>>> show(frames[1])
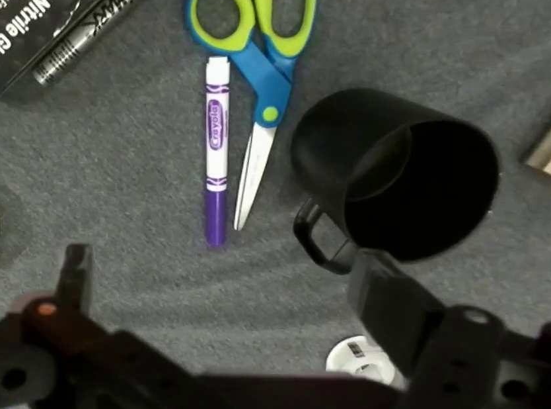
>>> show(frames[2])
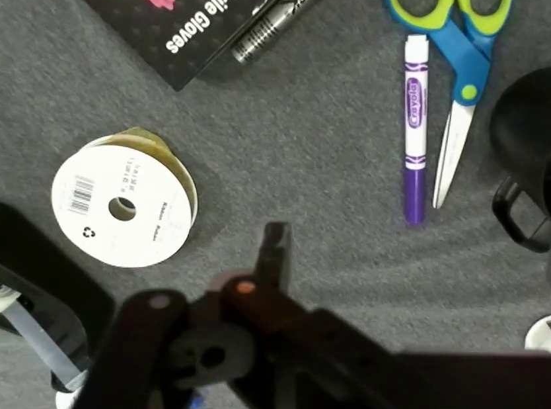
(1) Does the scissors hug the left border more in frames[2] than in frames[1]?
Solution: no
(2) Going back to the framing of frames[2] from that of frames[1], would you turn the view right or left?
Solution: left
